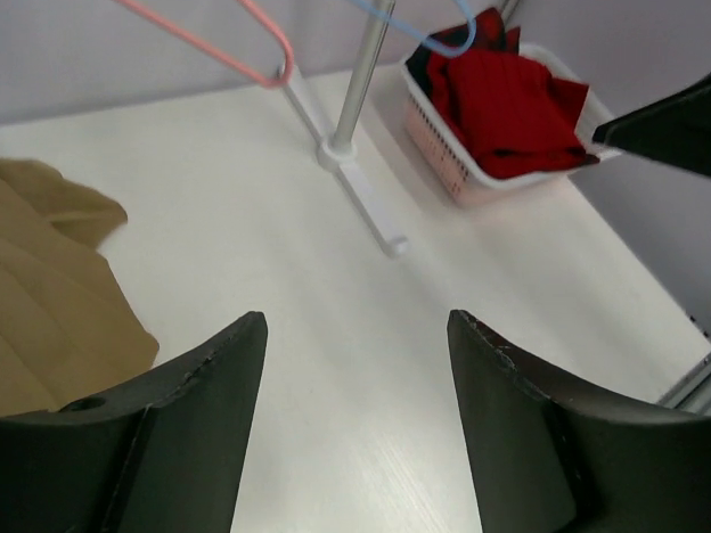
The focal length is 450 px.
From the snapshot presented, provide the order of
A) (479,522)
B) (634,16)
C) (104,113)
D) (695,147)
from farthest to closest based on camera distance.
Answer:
1. (634,16)
2. (104,113)
3. (479,522)
4. (695,147)

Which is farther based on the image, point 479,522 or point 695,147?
point 479,522

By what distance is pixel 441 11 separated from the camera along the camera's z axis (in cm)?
79.7

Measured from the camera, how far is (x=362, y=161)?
0.687 meters

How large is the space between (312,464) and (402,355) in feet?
0.536

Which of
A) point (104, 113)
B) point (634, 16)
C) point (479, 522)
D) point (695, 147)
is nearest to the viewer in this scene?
point (695, 147)

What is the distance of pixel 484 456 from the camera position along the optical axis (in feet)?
0.351

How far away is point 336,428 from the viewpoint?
0.482 m

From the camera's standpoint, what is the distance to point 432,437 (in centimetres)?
50.4

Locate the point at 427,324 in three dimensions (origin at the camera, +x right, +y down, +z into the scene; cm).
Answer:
(9.3, 7.3, 57.4)

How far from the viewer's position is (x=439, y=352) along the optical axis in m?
0.558

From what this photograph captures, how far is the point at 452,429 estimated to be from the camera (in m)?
0.515

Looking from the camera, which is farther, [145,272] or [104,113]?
[104,113]

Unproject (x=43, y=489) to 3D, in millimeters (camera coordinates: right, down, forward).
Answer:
(-36, 26, 51)

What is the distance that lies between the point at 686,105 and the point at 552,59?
0.645m

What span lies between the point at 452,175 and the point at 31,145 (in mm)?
558

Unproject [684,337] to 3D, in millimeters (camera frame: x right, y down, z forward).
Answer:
(516, 112, 685)

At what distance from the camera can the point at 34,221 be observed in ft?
1.387

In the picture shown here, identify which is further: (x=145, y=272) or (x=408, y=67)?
(x=408, y=67)

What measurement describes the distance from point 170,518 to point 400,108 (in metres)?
0.772

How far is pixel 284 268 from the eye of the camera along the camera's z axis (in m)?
0.560

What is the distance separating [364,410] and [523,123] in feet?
1.477

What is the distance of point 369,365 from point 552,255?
0.362 m
